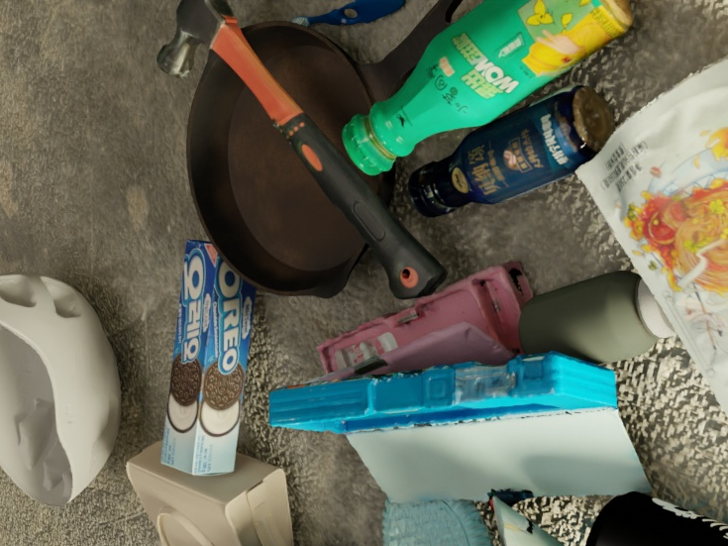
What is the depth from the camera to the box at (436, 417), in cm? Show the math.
Edges: (270, 424), (617, 412)
Physical size across the view ≈ 25.7 cm
Size in pixels = √((617 - 270)² + (424 - 412)²) = 347 px
Focal length ≈ 910 px
Distance = focal length · physical size / size in pixels = 910 · 25.7 / 347 = 67.4 cm
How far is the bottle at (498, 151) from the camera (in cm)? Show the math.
Edges: (410, 198), (613, 113)
Physical size across the view ≈ 15.6 cm
Size in pixels = √((613 - 410)² + (198 - 113)²) = 220 px
Distance = focal length · physical size / size in pixels = 910 · 15.6 / 220 = 64.5 cm
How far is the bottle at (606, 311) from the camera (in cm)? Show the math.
Edges: (520, 346), (657, 303)
Physical size across the view ≈ 9.8 cm
Size in pixels = √((657 - 520)² + (346 - 303)²) = 144 px
Distance = focal length · physical size / size in pixels = 910 · 9.8 / 144 = 61.9 cm
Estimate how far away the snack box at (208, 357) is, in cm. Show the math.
Edges: (214, 247), (187, 473)
Physical size across the view ≈ 22.4 cm
Size in pixels = √((214 - 187)² + (473 - 247)²) = 228 px
Distance = focal length · physical size / size in pixels = 910 · 22.4 / 228 = 89.4 cm
